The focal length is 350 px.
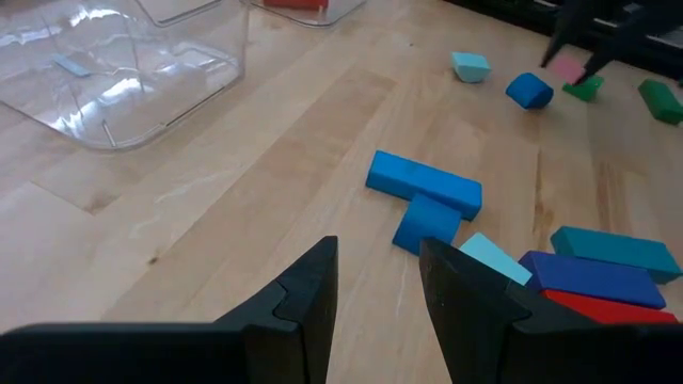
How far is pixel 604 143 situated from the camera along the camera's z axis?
0.323 meters

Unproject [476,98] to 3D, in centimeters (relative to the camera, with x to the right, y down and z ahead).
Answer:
(12.9, -9.5, 33.7)

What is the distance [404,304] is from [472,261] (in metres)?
0.105

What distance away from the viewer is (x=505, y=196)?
0.250 meters

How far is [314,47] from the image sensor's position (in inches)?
13.82

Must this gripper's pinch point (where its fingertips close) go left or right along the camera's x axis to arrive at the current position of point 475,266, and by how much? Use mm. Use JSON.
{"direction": "right", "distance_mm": 21}

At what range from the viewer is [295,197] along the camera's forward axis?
0.216 metres

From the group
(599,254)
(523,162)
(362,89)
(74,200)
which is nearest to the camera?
(74,200)

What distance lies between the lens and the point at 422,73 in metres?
0.353

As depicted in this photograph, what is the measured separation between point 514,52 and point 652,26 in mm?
190

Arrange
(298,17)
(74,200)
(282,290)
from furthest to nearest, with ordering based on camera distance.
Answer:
(298,17)
(74,200)
(282,290)

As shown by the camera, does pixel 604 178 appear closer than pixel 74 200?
No

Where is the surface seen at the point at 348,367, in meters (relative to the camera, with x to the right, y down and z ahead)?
(0.002, 0.078, 0.156)

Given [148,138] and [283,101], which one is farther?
[283,101]

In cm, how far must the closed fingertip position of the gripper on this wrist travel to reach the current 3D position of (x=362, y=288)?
7.9

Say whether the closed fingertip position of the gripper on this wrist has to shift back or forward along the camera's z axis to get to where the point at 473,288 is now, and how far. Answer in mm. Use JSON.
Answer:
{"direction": "back", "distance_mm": 40}

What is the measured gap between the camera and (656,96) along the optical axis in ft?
1.259

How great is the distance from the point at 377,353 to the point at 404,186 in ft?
0.341

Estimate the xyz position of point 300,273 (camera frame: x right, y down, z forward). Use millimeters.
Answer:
(-10, 18, 79)

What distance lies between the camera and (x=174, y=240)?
0.182 metres

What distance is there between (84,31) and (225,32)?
147mm

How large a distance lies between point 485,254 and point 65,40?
0.362 m

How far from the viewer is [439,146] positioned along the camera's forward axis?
0.904 ft

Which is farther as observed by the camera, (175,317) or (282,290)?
(175,317)

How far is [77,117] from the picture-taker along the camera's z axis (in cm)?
22.8

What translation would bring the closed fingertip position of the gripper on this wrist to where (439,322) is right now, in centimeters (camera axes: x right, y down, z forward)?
(1.4, 1.4, -2.1)

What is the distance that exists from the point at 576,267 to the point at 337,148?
0.550 feet
